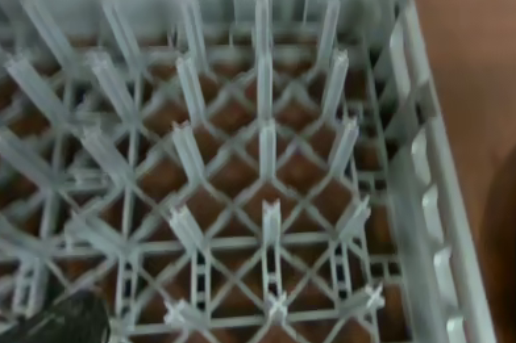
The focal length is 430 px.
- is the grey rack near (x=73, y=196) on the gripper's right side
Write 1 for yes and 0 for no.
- 0
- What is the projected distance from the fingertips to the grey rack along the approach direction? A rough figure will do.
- 20 cm
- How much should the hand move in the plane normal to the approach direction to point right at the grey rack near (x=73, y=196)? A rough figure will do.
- left by 18 cm, down by 9 cm
